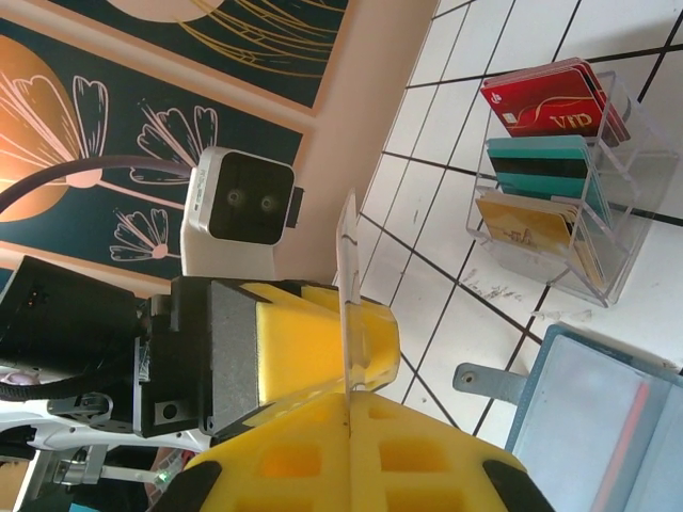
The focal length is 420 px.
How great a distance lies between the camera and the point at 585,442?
0.756 ft

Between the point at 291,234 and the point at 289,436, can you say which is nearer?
the point at 289,436

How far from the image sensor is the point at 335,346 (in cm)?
14.1

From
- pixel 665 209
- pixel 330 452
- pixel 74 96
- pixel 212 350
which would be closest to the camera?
pixel 330 452

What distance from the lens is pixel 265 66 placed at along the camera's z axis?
0.644 m

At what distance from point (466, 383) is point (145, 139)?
1.904ft

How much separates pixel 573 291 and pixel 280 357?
0.216m

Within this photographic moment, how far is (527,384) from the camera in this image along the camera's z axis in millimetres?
278

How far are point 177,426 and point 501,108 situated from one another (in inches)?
10.94

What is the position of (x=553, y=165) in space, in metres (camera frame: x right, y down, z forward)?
(0.126, -0.056, 0.248)

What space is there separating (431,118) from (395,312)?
245mm

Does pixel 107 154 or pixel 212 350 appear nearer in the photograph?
pixel 212 350

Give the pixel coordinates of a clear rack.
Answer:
(640, 181)

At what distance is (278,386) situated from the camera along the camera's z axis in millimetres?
137

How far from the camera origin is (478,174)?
0.400 meters

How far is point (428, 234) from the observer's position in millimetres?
462

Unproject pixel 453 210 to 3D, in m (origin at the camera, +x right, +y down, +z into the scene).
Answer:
(0.114, -0.051, 0.430)

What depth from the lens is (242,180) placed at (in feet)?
0.637
